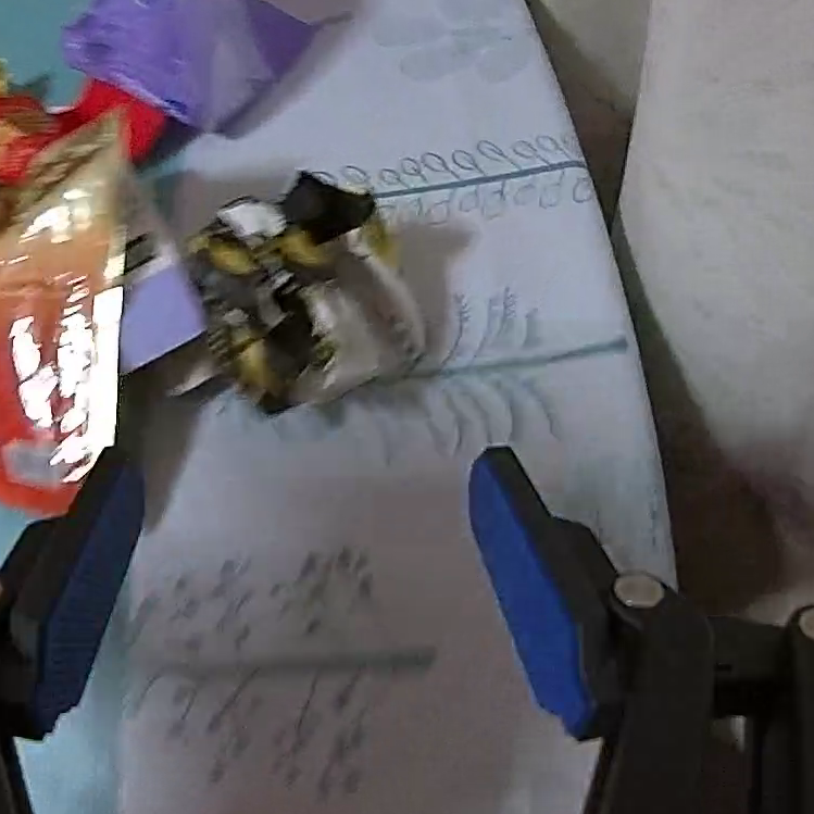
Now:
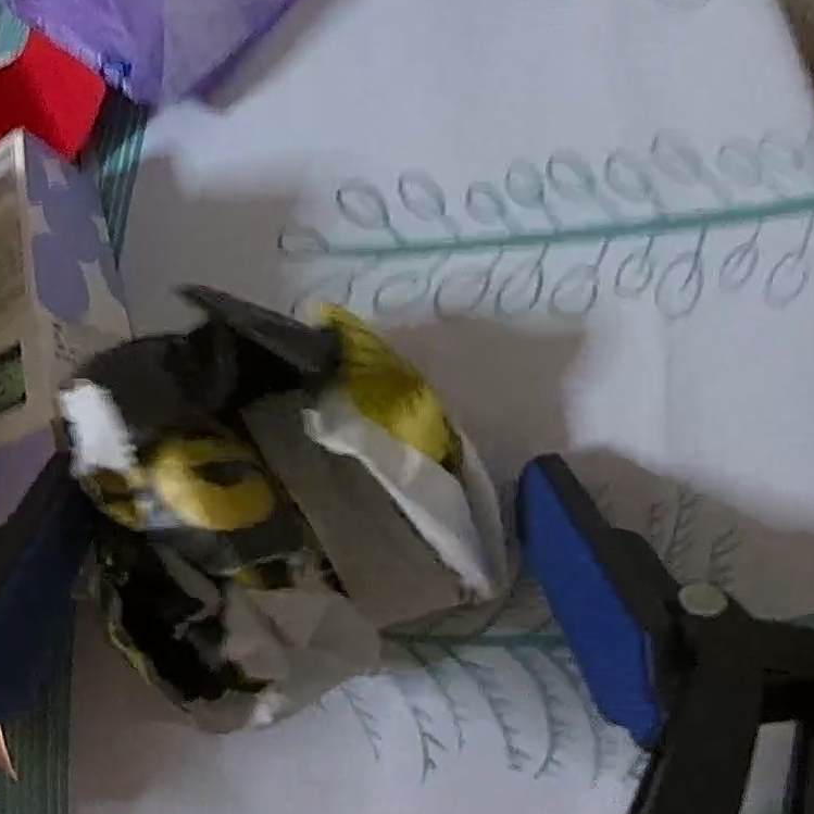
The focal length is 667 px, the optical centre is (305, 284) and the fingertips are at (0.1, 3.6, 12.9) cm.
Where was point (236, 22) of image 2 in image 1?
[245, 88]
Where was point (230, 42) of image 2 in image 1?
[241, 100]
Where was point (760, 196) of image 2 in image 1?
[535, 163]
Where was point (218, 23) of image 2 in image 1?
[236, 87]
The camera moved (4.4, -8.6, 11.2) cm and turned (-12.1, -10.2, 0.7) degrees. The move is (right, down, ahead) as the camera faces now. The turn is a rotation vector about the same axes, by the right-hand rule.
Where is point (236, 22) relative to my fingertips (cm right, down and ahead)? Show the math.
Same point in image 1: (245, 88)
Lens distortion: small
With the camera's turn undone = (245, 88) rotated by (12.1, 10.2, -0.7) degrees = (361, -78)
Shift in x = 361 − 236 = 125 px
Pixels from centre = 361 − 305 = 56 px
Depth = (focal length × move right − pixels from centre × move ahead) / shift = (667 × 4.4 − 56 × 11.2) / 125 = (2934.8 − 627.2) / 125 = 2307.6 / 125 = 18.5 cm
Right of the camera ≈ -2.0 cm
Down from the camera ≈ -7.7 cm
Offset = (right, down, depth) − fingertips = (-2.0, -7.7, 18.5) − (0.1, 3.6, 12.9) = (-2.1, -11.3, 5.6) cm
Is that point where the fingertips would close? no
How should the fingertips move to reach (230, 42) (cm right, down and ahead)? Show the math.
Same point in image 1: (241, 100)
Lens distortion: small
With the camera's turn undone = (241, 100) rotated by (12.1, 10.2, -0.7) degrees = (357, -63)
Shift in x = 357 − 230 = 127 px
Pixels from centre = 357 − 305 = 52 px
Depth = (focal length × move right − pixels from centre × move ahead) / shift = (667 × 4.4 − 52 × 11.2) / 127 = (2934.8 − 582.4) / 127 = 2352.4 / 127 = 18.5 cm
Right of the camera ≈ -2.2 cm
Down from the camera ≈ -7.1 cm
Offset = (right, down, depth) − fingertips = (-2.2, -7.1, 18.5) − (0.1, 3.6, 12.9) = (-2.3, -10.7, 5.6) cm
Is that point where the fingertips would close? no
